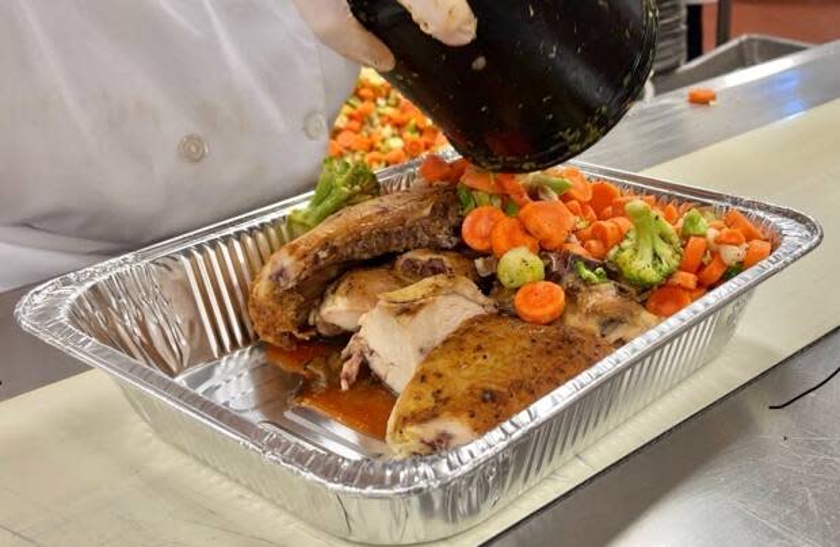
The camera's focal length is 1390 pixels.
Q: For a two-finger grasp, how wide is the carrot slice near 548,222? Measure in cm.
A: The carrot slice near 548,222 has a width of 2.7 centimeters.
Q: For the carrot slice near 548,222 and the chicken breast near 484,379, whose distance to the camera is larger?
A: Checking the carrot slice near 548,222 against the chicken breast near 484,379, the farther from the camera turns out to be the carrot slice.
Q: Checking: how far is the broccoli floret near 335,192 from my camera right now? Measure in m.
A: From the lens, the broccoli floret near 335,192 is about 0.765 meters away.
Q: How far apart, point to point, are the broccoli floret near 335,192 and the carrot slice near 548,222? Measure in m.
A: The distance from the broccoli floret near 335,192 to the carrot slice near 548,222 is 0.129 meters.
